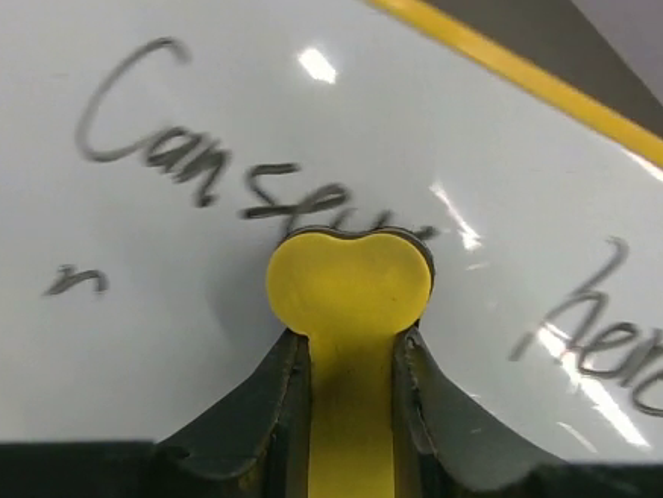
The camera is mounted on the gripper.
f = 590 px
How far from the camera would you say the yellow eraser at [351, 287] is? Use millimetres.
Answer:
127 millimetres
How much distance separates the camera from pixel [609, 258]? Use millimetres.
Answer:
153 millimetres
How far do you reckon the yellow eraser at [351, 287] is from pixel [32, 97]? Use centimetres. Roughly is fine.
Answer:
8 centimetres
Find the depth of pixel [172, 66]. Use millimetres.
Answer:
137 millimetres
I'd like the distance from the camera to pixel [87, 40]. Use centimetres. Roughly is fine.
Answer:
13 centimetres
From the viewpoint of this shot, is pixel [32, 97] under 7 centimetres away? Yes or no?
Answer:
No
